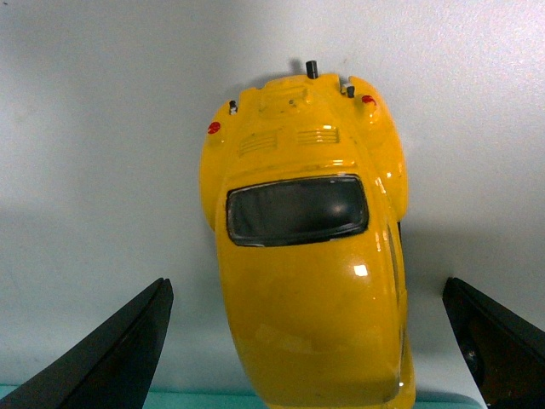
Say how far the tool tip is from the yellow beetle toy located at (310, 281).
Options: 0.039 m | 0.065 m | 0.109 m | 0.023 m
0.039 m

